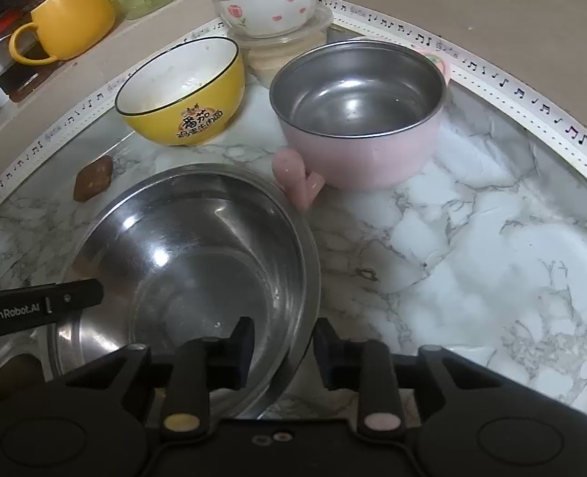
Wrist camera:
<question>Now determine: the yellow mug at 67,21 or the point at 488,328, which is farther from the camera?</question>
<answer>the yellow mug at 67,21</answer>
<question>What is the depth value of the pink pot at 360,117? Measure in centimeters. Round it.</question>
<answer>around 26 cm</answer>
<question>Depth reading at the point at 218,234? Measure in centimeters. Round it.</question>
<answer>around 21 cm</answer>
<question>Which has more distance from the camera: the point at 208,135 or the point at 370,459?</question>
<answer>the point at 208,135</answer>
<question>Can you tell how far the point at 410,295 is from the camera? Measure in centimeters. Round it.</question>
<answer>around 20 cm</answer>
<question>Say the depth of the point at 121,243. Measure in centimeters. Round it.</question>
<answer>around 21 cm</answer>
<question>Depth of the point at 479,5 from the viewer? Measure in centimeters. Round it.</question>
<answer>around 17 cm</answer>
